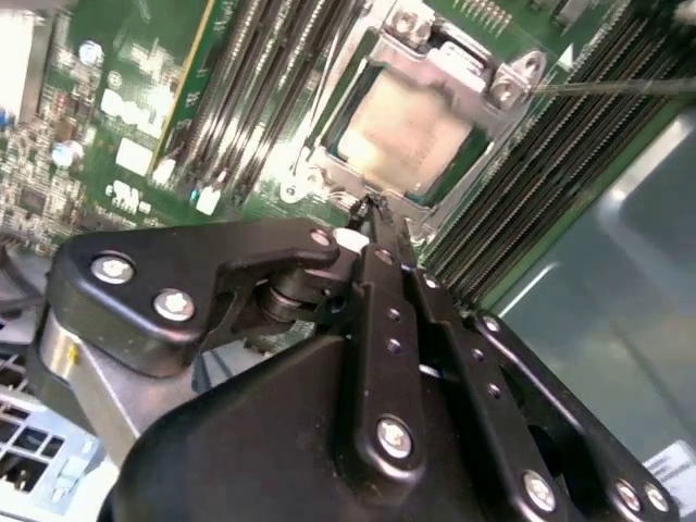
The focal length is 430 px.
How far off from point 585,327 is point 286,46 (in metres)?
0.161

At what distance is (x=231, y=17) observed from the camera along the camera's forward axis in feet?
0.494

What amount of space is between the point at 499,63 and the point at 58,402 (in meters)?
0.174

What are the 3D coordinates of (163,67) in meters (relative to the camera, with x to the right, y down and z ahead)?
(-0.073, -0.075, 0.170)

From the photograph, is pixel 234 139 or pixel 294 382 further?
pixel 234 139

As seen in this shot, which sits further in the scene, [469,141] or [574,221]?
[574,221]

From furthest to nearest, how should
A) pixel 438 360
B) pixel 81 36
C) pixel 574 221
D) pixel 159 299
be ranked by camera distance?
pixel 574 221, pixel 81 36, pixel 438 360, pixel 159 299

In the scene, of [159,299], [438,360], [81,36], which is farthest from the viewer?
[81,36]

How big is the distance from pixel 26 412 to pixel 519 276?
0.854ft

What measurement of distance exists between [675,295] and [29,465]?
0.282 metres

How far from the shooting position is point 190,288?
7.8 cm

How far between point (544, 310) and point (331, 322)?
0.123m

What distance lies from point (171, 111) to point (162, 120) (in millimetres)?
40

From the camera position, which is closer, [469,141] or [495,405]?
[495,405]

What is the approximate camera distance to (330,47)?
0.535ft

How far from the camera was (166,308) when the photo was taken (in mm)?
71

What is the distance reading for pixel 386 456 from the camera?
6.1 centimetres

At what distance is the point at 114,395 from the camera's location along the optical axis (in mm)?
67

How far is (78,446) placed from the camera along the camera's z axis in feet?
0.720

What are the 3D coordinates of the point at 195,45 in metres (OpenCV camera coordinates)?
(-0.048, -0.068, 0.136)

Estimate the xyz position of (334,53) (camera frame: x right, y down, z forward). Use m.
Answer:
(-0.005, -0.078, 0.164)

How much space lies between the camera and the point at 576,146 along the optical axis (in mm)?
180

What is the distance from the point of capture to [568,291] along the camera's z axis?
188mm
